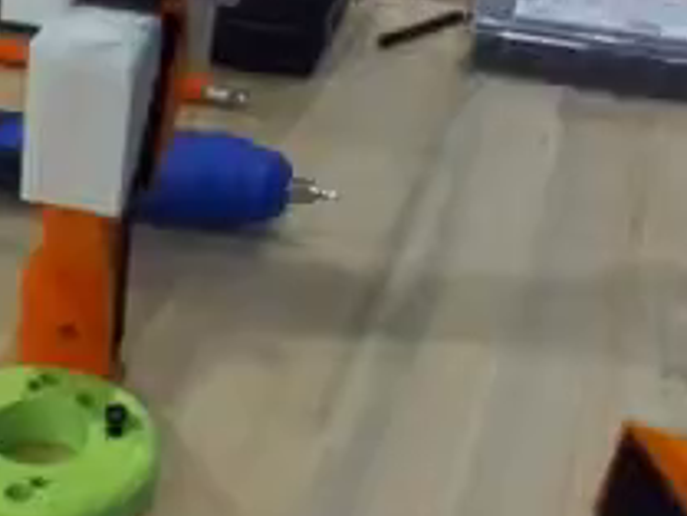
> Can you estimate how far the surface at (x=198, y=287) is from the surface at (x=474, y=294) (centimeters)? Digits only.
13.1
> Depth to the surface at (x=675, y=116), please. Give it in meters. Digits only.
0.833
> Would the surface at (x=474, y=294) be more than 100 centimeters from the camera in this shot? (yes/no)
no
